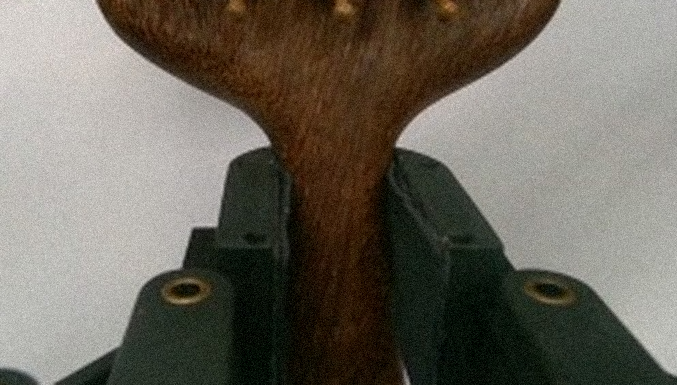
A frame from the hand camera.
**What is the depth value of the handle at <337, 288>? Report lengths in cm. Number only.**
8.6

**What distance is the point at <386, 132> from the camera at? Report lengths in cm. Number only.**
8.9

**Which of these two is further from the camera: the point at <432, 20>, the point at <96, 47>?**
point at <96, 47>

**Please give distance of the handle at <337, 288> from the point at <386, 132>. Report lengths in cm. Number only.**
2.4

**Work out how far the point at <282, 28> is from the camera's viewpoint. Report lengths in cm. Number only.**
8.3

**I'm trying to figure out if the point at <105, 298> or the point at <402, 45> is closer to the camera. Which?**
point at <402, 45>

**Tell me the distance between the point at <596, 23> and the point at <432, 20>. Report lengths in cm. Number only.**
26.2

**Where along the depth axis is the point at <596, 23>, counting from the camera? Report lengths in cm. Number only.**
31.2

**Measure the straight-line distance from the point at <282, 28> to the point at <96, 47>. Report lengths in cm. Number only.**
26.2

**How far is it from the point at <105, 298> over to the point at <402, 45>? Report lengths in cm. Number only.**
15.5

